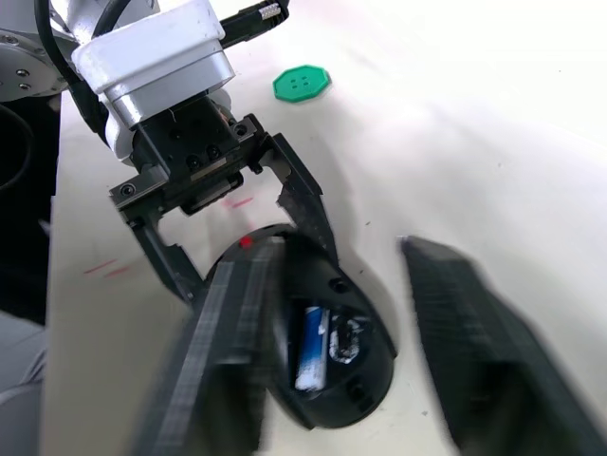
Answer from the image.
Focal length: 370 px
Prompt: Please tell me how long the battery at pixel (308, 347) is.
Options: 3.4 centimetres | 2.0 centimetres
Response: 3.4 centimetres

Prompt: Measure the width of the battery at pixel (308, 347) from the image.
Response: 1.1 centimetres

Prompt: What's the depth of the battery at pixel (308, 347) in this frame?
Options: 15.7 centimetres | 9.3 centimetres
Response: 15.7 centimetres

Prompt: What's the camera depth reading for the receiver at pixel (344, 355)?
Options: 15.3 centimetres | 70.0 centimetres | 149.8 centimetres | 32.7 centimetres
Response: 15.3 centimetres

